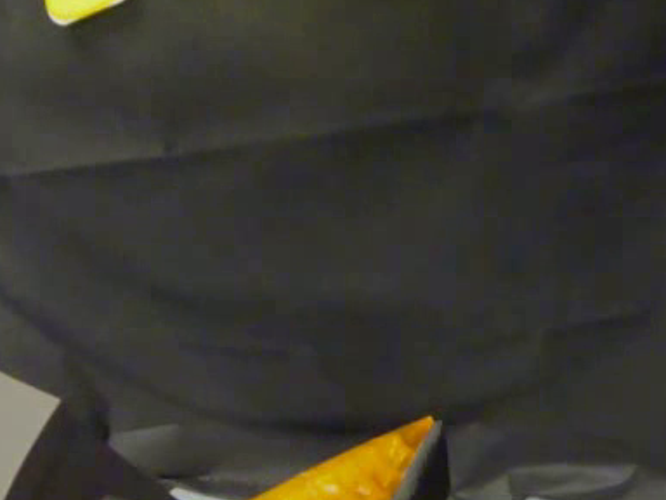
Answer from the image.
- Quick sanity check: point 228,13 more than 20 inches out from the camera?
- nope
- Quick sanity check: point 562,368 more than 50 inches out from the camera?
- nope
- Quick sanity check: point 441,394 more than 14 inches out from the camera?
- yep
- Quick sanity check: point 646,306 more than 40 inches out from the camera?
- nope
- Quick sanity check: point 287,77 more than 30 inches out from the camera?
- nope
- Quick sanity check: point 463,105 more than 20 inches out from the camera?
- nope
